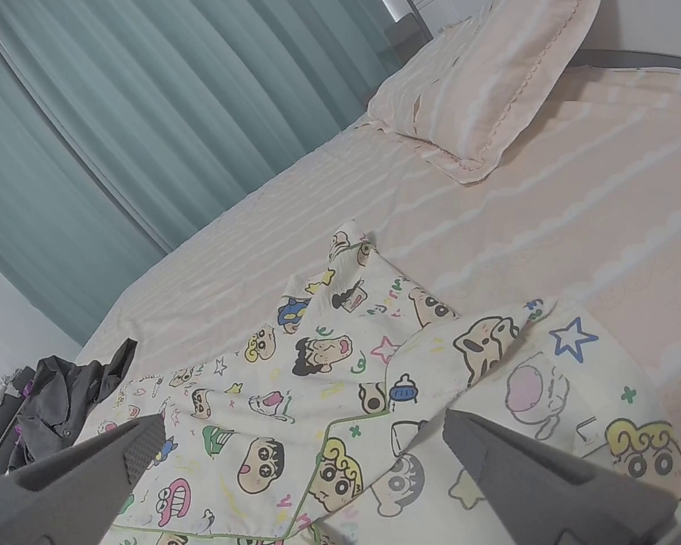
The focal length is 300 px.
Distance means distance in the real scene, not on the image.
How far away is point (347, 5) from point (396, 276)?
1518 mm

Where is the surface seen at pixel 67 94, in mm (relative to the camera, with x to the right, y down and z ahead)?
(-1459, -1001, 1050)

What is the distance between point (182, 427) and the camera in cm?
28.8

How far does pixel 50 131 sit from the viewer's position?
1.118 meters

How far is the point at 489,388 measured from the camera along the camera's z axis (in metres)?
0.162

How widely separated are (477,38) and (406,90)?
0.781 feet

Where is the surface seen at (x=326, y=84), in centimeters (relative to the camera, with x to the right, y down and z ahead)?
(-4.5, -91.8, 130.7)

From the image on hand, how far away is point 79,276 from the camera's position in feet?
5.352

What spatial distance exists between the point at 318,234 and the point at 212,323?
0.231 meters

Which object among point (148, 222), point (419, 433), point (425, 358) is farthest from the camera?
point (148, 222)

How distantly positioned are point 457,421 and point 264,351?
0.835 ft

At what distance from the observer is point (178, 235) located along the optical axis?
1.585m

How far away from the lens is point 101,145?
1.242 metres

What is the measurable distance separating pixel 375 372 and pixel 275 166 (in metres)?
1.440

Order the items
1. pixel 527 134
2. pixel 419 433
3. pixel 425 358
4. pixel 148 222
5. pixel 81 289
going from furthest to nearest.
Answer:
pixel 81 289, pixel 148 222, pixel 527 134, pixel 425 358, pixel 419 433

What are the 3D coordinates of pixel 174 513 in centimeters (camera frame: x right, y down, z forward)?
(-14.4, 22.4, 19.8)

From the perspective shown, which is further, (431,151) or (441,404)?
(431,151)

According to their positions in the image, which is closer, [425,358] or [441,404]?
[441,404]

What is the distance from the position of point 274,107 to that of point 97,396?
1.378 metres

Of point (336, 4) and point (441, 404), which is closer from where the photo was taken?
point (441, 404)

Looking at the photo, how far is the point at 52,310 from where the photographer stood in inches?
69.36

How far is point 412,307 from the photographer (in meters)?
0.242

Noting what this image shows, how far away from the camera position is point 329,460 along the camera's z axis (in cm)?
18.0
